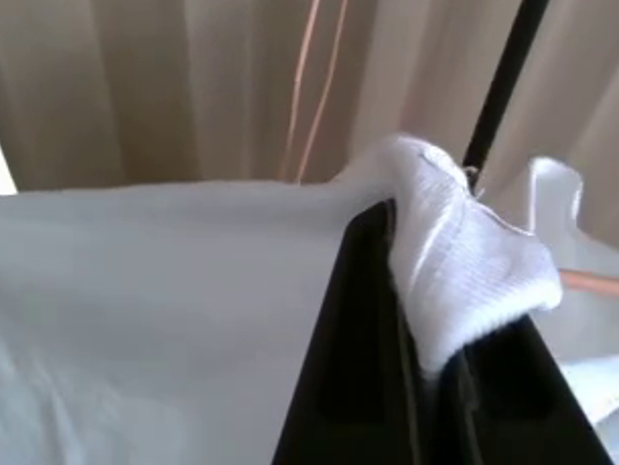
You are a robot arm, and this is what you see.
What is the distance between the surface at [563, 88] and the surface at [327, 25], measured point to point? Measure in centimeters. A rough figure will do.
about 36 cm
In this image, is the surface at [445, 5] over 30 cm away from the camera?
yes
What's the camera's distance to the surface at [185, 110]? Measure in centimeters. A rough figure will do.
about 69 cm
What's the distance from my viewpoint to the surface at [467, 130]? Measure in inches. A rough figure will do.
about 35 in
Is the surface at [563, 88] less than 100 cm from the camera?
yes
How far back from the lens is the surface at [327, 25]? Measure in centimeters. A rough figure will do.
about 69 cm
